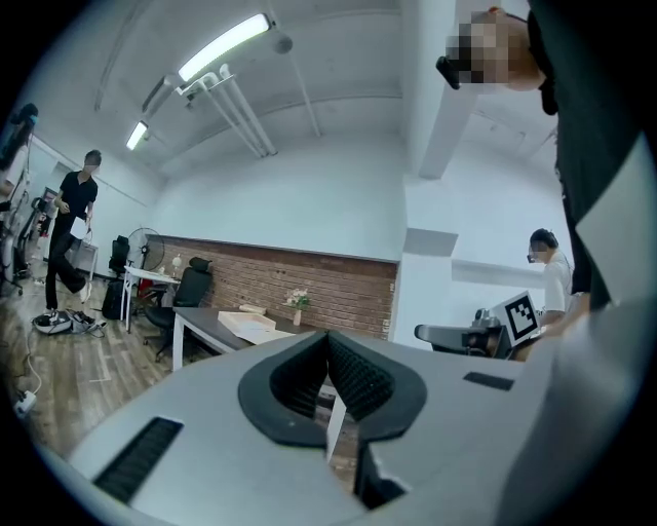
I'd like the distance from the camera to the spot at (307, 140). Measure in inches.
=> It's 72.3 in away.
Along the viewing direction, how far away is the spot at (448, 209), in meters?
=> Estimated at 1.017 m.
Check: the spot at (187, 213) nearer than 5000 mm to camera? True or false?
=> True.
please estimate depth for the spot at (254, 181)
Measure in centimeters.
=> About 182.4 cm.
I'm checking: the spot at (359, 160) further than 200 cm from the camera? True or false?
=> False.
